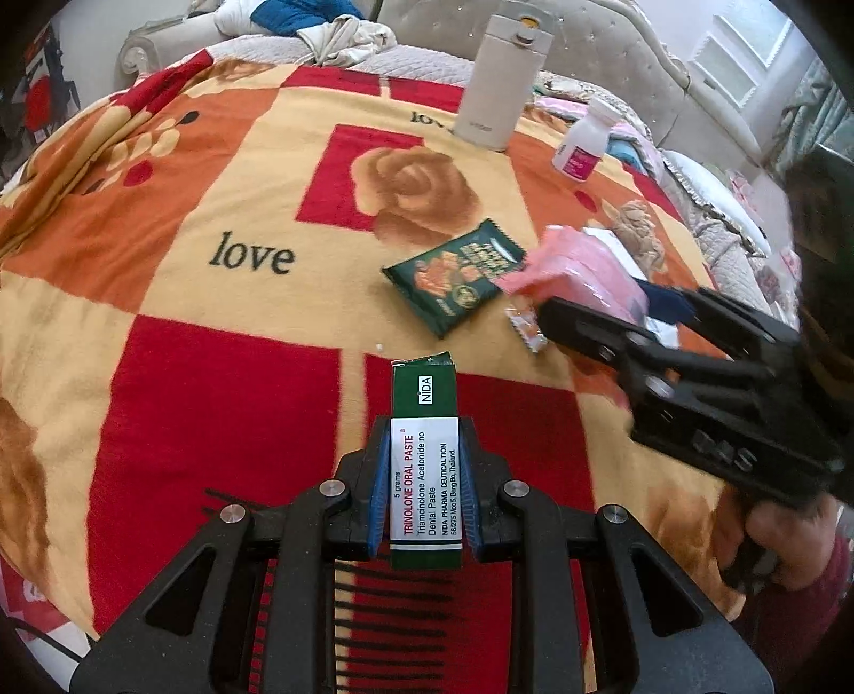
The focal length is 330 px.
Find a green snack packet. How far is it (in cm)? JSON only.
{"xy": [458, 278], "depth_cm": 18.4}
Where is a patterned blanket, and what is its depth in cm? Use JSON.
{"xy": [213, 347], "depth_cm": 14.1}
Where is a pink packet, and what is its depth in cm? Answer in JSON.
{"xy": [577, 266], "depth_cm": 12.5}
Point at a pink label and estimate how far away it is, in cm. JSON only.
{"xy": [581, 164], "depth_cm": 29.9}
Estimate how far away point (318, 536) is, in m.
0.062
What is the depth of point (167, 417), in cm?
11.9
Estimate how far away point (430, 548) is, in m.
0.092
